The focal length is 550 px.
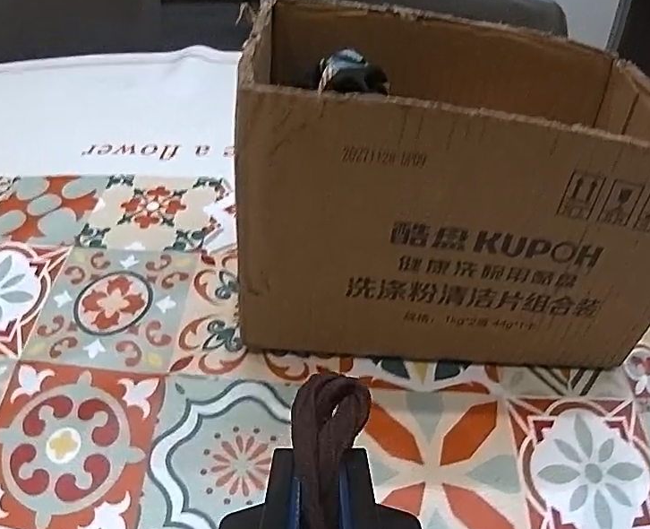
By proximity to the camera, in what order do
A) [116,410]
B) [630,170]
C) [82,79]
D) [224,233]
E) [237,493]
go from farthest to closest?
[82,79] → [224,233] → [116,410] → [237,493] → [630,170]

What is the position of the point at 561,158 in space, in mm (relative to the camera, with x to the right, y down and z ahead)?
(97, -46, 210)

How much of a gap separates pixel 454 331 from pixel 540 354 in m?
0.059

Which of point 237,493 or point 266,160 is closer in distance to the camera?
point 266,160

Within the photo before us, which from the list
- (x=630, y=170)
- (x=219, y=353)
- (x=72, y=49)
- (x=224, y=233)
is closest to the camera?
(x=630, y=170)

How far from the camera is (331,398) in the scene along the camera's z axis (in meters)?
0.127

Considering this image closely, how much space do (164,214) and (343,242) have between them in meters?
0.196

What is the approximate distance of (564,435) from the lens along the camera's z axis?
27.4cm

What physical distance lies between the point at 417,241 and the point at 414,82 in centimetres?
14.6

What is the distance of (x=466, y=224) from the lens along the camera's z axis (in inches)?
9.31

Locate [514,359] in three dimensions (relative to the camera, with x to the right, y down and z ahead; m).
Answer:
(0.110, 0.053, 0.302)

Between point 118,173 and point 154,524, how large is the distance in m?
0.301

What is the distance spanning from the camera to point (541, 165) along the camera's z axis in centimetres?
21.4

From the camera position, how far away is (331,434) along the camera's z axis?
11.8cm

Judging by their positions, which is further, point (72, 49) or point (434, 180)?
point (72, 49)

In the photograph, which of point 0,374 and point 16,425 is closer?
point 16,425

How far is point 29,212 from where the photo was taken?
0.389 meters

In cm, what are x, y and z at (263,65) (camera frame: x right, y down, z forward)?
(-3.0, -10.1, 26.6)

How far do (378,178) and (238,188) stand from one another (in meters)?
0.058

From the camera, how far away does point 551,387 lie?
0.978 ft

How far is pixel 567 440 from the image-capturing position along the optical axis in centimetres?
27.1

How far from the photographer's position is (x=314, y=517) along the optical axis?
0.104 m

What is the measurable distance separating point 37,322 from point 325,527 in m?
0.270
